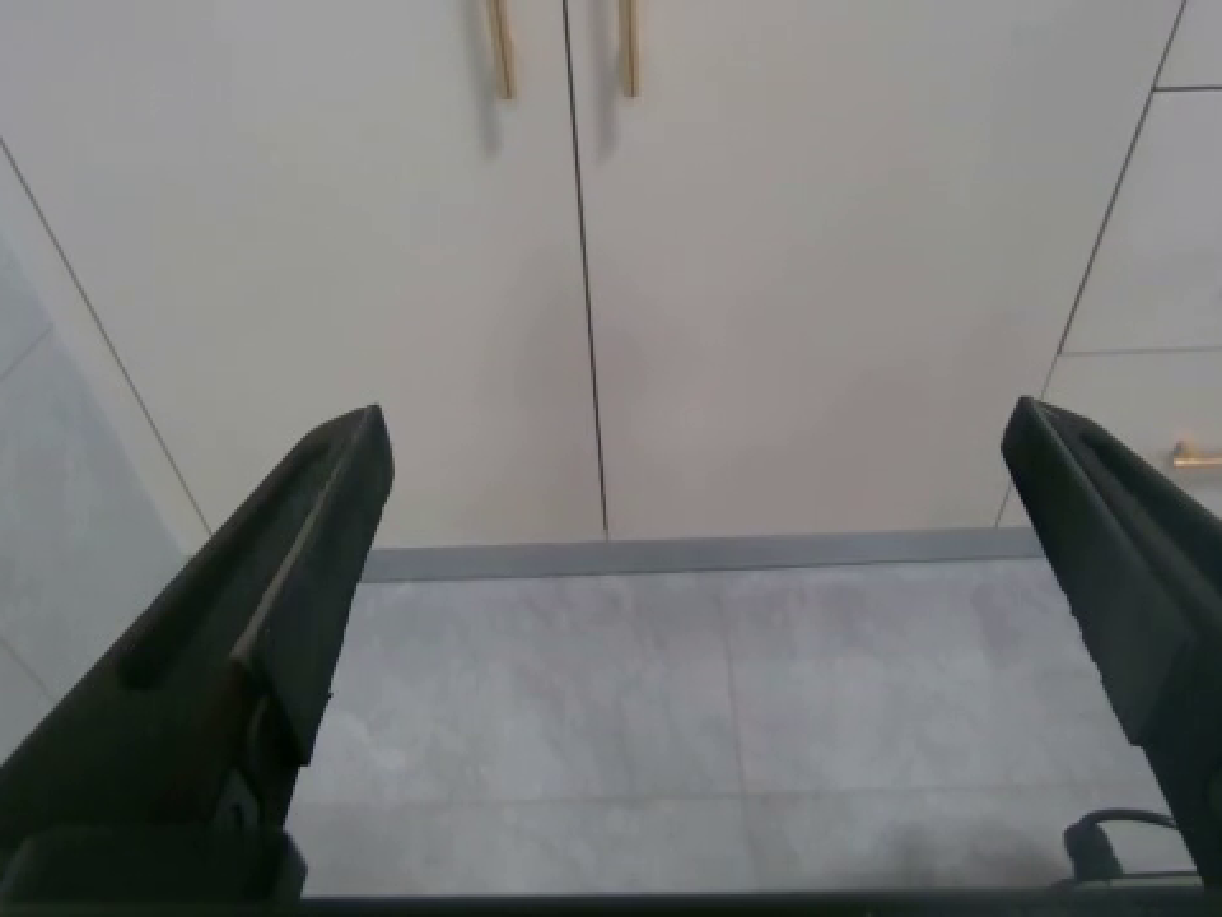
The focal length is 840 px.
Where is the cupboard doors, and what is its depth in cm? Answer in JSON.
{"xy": [851, 255], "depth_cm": 64.3}
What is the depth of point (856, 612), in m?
0.95
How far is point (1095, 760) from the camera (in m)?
0.83
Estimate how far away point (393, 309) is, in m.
0.66
